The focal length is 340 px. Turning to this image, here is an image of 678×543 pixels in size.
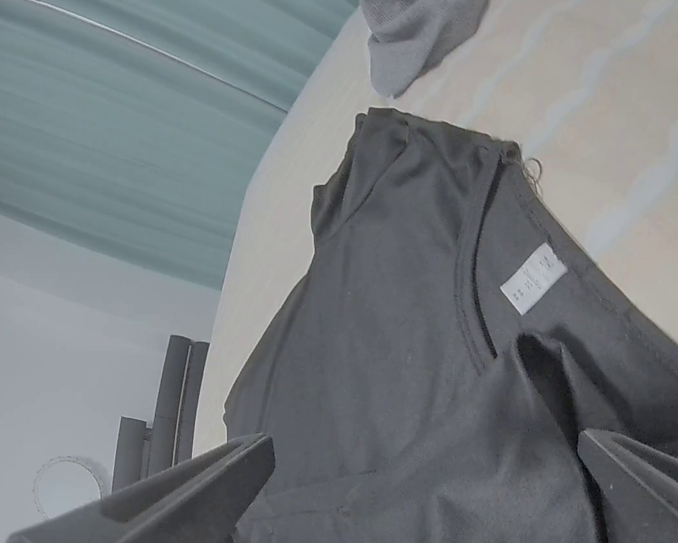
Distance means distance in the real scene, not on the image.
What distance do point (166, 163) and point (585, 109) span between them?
6.835 feet

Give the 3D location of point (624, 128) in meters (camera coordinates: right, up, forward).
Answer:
(0.131, 0.070, 0.113)

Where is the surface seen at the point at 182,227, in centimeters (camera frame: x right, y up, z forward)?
(-105.5, 28.8, 220.5)

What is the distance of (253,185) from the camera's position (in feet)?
4.488

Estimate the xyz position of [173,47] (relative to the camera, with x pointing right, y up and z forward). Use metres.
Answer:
(-0.801, 0.995, 1.328)

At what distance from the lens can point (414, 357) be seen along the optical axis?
0.197 m

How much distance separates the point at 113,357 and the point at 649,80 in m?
2.788

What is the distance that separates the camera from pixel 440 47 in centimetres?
28.1

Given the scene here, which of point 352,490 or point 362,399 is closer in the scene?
point 352,490

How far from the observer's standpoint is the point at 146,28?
49.06 inches

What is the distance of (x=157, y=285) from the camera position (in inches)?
99.69

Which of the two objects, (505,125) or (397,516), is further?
(505,125)

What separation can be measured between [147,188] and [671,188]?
2.315 m

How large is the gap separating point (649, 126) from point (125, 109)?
81.22 inches

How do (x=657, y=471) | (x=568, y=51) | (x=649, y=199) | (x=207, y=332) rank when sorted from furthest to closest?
(x=207, y=332) → (x=568, y=51) → (x=649, y=199) → (x=657, y=471)

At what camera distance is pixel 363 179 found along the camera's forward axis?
32.4cm

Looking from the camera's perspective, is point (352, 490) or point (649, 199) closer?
point (649, 199)

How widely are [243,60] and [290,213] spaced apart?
122.1 centimetres

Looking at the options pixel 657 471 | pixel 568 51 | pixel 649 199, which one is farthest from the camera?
pixel 568 51

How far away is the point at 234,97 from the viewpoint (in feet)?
5.032

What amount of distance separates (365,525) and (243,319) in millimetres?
545

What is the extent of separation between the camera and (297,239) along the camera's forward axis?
0.501m

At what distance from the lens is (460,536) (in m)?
0.112
